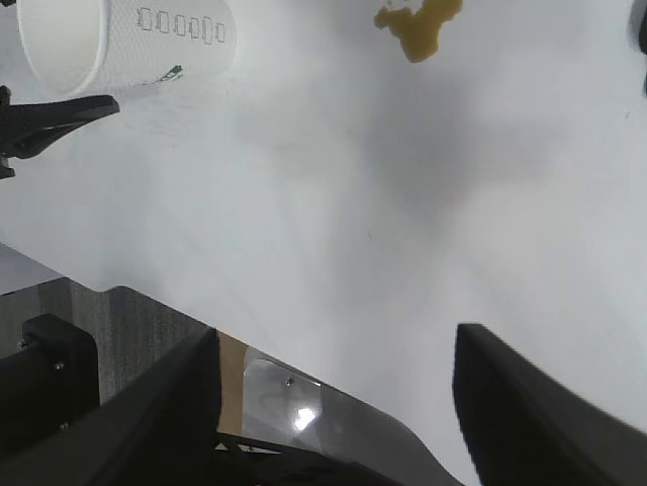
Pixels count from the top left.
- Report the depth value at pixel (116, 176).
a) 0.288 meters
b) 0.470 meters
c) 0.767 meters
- b
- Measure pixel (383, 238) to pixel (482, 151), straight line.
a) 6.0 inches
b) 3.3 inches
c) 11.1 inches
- b
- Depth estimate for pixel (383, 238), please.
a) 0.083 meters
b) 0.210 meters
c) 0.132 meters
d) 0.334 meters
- d
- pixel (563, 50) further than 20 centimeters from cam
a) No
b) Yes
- b
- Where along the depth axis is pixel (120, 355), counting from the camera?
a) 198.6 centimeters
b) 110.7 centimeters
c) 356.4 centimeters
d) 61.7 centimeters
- a
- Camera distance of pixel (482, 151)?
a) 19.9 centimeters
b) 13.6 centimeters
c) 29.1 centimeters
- c
